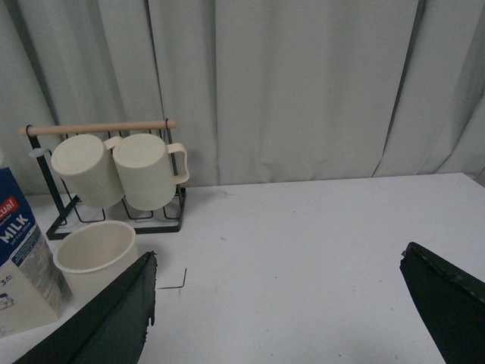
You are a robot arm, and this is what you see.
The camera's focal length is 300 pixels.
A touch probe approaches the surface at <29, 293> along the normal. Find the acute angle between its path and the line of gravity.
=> about 78°
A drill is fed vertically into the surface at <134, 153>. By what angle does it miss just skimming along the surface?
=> about 67°
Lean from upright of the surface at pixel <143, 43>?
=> about 8°
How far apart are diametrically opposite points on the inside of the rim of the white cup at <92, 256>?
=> about 9 centimetres
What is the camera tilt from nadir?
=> about 61°
